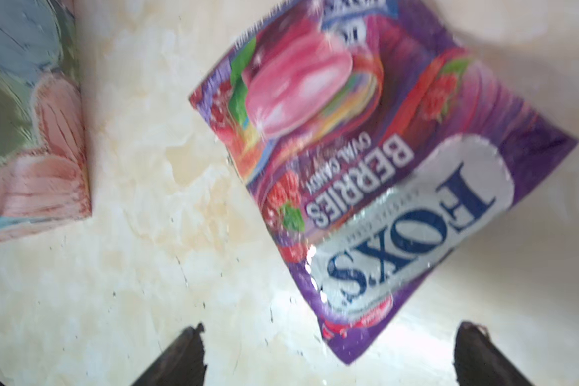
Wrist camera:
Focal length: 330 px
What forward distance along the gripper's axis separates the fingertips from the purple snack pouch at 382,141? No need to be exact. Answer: Something like 0.05 m.
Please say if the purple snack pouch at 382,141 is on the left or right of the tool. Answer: Pretty sure it's right.
